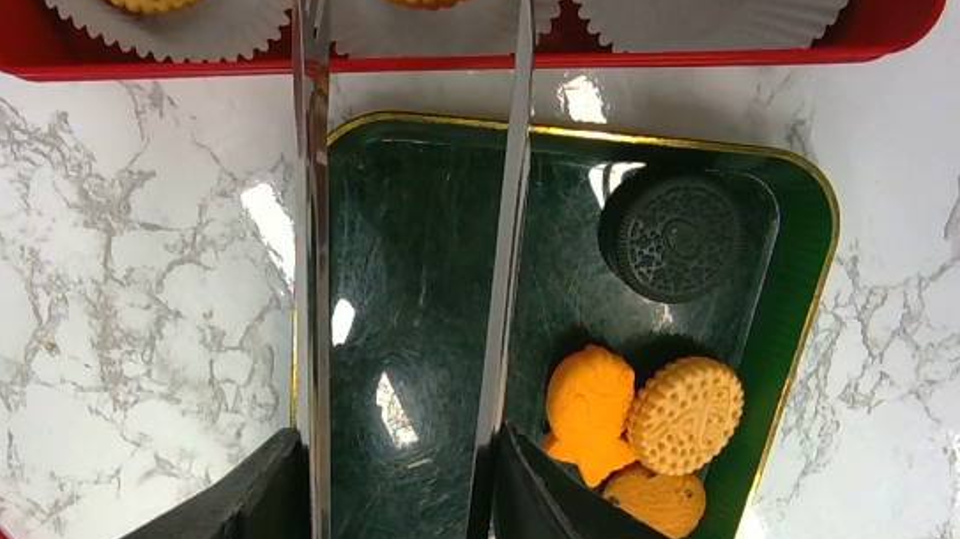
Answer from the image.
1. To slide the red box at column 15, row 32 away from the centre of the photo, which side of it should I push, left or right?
right
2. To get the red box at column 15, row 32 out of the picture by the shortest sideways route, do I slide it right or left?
left
